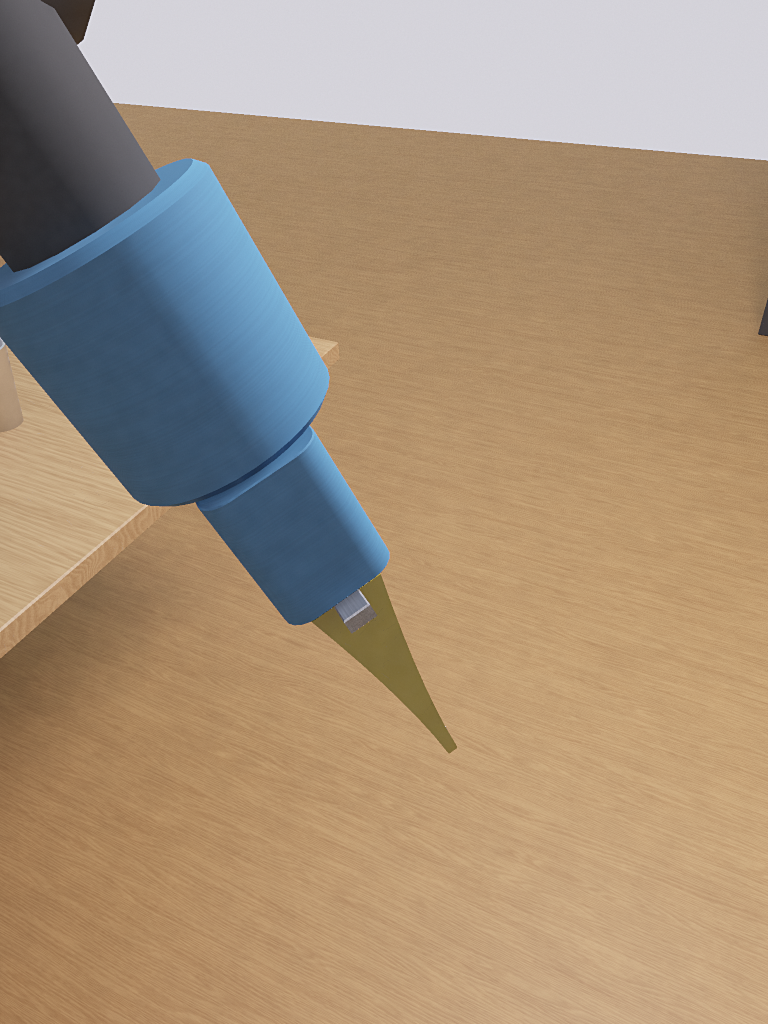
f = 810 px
From where the picture was taken, the spot at pixel x=15, y=404 is about 102.9 centimeters away.
Seen from the camera, the spot at pixel x=389, y=652 lies at a depth of 28.9 centimeters.
The depth of the spot at pixel x=43, y=991 is 116.8 centimeters.
